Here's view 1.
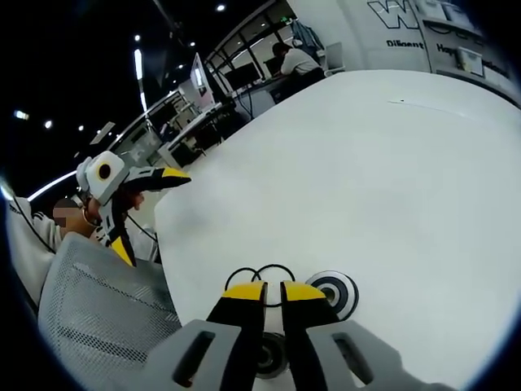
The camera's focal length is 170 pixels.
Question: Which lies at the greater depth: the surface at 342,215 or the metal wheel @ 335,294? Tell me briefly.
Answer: The surface at 342,215 is the farther one.

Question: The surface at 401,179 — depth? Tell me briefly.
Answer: Depth: 15.4 cm.

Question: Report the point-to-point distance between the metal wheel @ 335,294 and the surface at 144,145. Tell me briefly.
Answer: I'd say 566.2 cm.

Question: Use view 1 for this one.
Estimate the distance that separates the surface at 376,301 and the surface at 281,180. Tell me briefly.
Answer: It's about 20.0 cm.

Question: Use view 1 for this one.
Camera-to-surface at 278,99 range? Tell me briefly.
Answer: I'd say 185.7 cm.

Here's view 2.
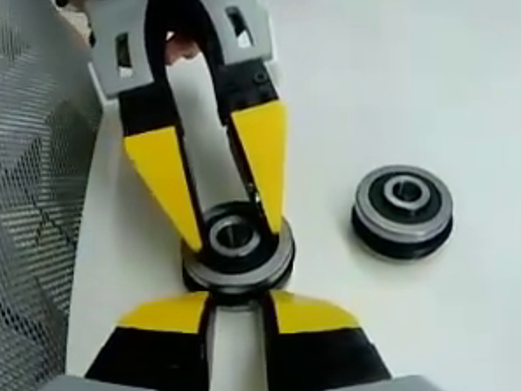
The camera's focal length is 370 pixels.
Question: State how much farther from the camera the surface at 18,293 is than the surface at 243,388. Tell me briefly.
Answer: That's about 3.2 cm.

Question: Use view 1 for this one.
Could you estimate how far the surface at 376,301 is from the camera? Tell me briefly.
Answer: It's about 9.5 cm away.

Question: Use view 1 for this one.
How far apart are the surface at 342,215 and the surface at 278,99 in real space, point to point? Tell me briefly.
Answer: 210.3 cm or so.

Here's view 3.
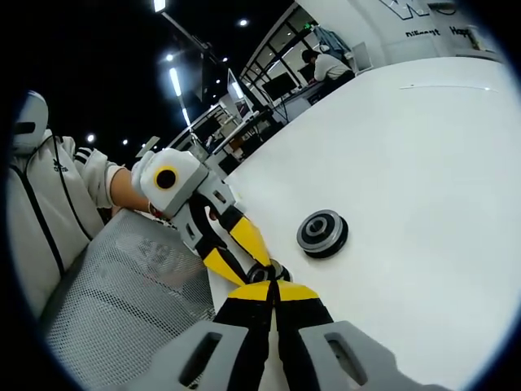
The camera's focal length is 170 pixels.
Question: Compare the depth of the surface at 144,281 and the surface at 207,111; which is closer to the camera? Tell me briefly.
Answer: The surface at 144,281 is closer to the camera.

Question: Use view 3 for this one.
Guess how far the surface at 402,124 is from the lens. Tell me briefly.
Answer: Roughly 18.3 cm.

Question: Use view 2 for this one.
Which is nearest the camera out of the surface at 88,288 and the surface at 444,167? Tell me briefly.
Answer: That's the surface at 88,288.

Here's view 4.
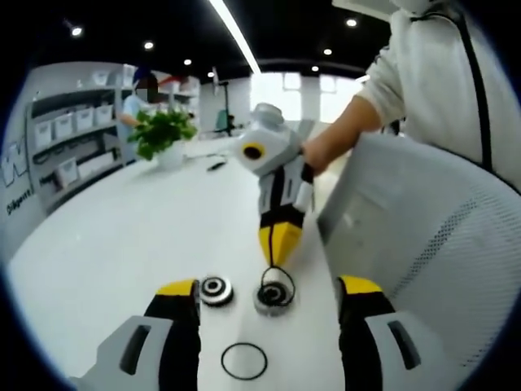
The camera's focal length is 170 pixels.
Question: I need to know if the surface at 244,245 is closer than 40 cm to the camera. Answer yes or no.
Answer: Yes

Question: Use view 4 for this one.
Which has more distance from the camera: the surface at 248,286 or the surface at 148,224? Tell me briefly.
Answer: The surface at 148,224, by depth.

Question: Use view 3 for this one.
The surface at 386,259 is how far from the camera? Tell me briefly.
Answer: Approximately 9.6 cm.

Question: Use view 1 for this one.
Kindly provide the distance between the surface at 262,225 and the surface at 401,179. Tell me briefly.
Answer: I'd say 17.7 cm.

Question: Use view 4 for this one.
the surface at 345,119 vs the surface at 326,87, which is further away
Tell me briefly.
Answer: The surface at 326,87 is farther.

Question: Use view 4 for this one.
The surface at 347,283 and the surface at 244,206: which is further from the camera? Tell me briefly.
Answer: The surface at 244,206 is farther.

